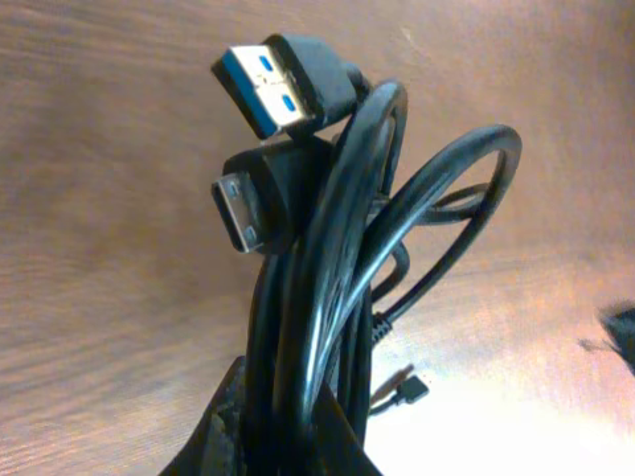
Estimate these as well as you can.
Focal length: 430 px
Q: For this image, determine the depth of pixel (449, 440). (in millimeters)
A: Roughly 345 millimeters from the viewpoint.
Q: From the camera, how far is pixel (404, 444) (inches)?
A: Estimated at 12.4 inches.
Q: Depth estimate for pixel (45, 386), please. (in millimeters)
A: 185 millimeters, roughly.
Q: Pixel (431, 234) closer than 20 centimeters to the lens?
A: no
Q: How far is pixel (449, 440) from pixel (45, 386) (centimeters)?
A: Best guess: 29.3 centimeters.
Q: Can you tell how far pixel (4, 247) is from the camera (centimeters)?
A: Approximately 18.1 centimeters.
